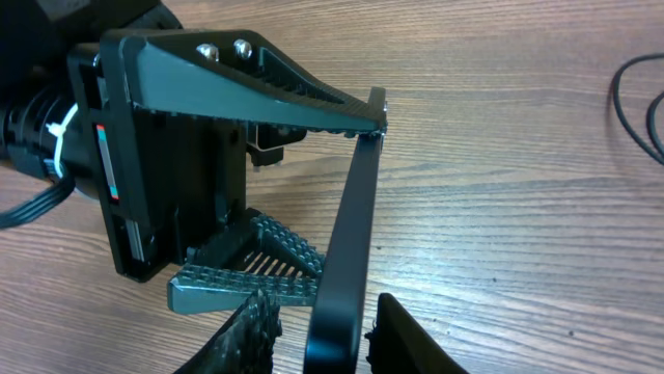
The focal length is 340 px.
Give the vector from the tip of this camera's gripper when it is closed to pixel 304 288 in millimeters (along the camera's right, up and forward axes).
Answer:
(-10, -9, 50)

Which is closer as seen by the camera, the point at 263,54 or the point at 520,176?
the point at 263,54

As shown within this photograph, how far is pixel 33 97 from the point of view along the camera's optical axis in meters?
0.141

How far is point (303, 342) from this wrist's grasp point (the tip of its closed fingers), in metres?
0.231

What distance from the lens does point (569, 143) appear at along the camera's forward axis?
331mm

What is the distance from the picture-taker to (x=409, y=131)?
36.7 centimetres

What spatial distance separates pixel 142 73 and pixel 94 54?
0.83 inches

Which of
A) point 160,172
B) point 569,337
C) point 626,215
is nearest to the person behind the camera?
point 160,172

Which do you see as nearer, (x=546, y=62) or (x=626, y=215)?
(x=626, y=215)

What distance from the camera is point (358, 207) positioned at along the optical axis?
0.261ft

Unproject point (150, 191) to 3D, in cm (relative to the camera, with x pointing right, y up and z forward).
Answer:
(-6.6, -0.2, 12.3)

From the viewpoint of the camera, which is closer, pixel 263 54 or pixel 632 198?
pixel 263 54

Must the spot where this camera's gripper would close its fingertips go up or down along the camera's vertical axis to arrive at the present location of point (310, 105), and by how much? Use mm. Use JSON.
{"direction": "up", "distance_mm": 60}

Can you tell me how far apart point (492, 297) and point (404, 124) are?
0.193m

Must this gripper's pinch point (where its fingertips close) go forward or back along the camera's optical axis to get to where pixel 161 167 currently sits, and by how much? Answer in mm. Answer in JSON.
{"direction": "forward", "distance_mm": 31}

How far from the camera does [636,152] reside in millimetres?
318

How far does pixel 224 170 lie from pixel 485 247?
0.248m

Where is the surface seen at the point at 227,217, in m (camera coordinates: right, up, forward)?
(-0.053, -0.017, 0.177)

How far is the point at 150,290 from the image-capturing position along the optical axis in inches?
13.49

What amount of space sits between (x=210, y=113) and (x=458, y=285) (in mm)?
268

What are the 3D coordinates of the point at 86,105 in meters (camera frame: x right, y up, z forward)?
(-0.080, 0.027, 0.111)

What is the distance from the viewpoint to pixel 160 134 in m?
0.121

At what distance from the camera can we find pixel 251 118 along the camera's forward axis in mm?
106

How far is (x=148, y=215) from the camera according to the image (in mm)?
125

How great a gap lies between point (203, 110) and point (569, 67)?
1.361ft

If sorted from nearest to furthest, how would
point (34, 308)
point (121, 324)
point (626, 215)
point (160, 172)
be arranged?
point (160, 172)
point (626, 215)
point (121, 324)
point (34, 308)

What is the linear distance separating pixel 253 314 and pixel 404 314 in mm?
34
